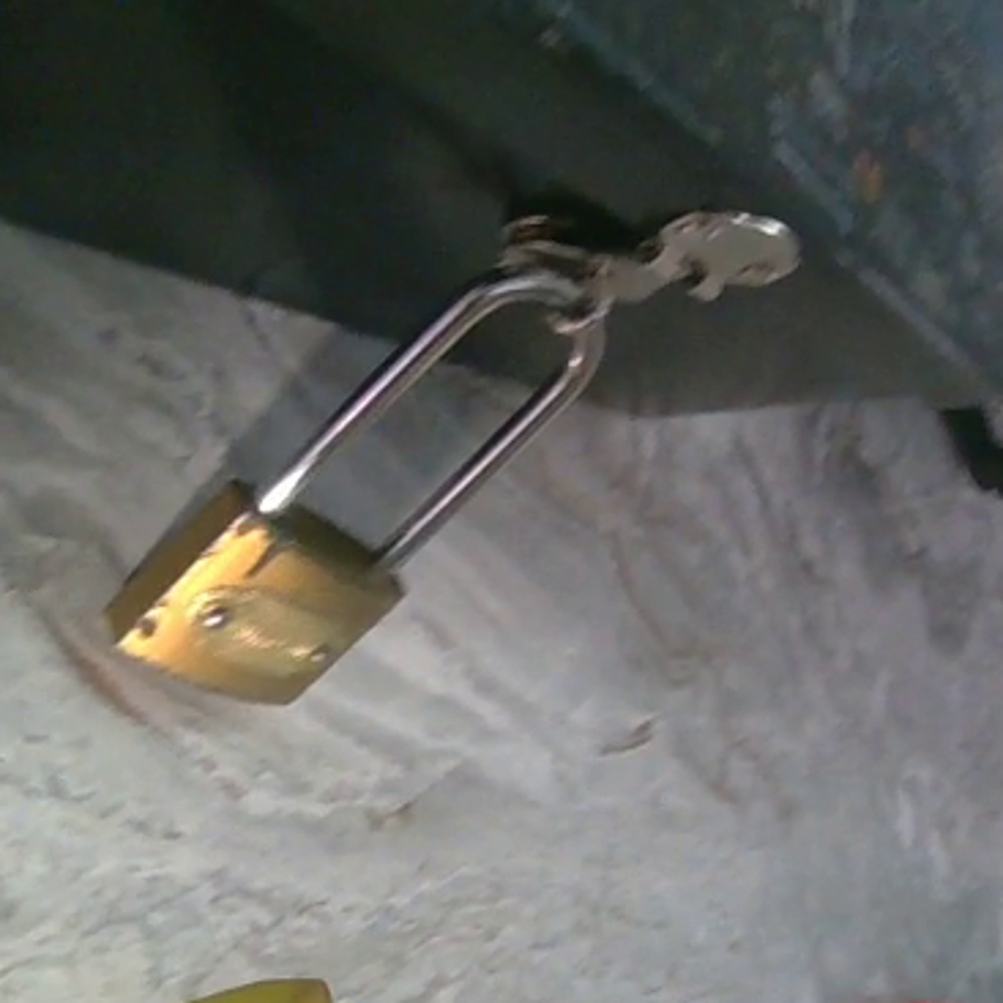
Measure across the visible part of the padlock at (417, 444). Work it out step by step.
Real size ≈ 7.2 cm
Edges: (172, 672), (585, 290)
Apparent size = √((585 - 172)² + (672 - 290)²) = 563 px
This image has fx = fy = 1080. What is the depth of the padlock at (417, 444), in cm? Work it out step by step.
Distance = focal length · real size / apparent size = 1080 · 7.2 / 563 = 13.8 cm
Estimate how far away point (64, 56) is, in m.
0.087
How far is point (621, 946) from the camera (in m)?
0.258
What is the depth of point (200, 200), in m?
0.118
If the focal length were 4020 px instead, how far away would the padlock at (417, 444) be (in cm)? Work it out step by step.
Distance = focal length · real size / apparent size = 4020 · 7.2 / 563 = 51.4 cm
